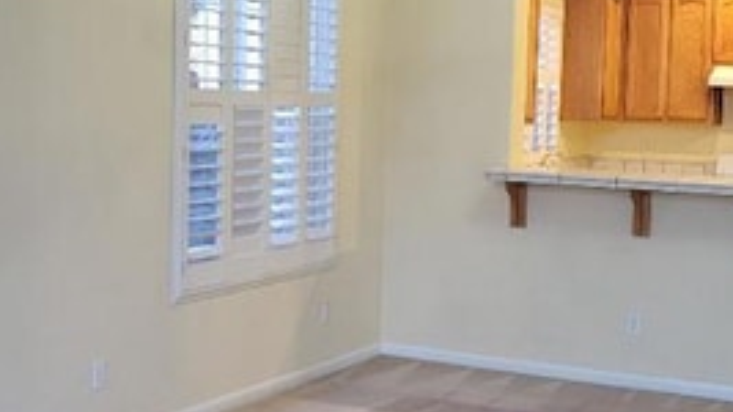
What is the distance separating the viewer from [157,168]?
5.23 metres

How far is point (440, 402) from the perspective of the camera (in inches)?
241

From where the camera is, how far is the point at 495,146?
22.4ft

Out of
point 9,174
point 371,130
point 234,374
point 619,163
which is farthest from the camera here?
point 619,163

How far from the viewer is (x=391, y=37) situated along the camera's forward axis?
7024 millimetres

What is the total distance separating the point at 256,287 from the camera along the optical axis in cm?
595

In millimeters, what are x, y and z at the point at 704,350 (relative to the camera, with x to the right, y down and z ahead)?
(1737, 740, 6376)

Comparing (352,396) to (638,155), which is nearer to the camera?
(352,396)

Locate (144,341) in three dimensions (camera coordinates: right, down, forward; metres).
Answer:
(-0.94, 0.57, 5.24)

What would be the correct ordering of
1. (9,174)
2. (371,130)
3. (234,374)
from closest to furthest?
(9,174) → (234,374) → (371,130)

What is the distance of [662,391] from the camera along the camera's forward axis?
645 cm

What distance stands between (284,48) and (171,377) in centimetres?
166

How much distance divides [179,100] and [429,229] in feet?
7.11

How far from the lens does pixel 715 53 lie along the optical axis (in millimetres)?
8020

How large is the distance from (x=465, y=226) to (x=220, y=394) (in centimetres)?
186

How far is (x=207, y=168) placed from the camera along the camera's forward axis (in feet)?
18.0

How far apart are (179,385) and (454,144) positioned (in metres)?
2.26

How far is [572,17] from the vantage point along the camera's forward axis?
826 cm

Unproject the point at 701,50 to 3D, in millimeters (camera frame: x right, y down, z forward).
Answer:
(2194, -1017, 8050)

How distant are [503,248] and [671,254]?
93 centimetres

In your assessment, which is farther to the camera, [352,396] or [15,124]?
[352,396]

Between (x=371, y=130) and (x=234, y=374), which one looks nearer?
(x=234, y=374)

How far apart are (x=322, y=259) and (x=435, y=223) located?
2.71 feet
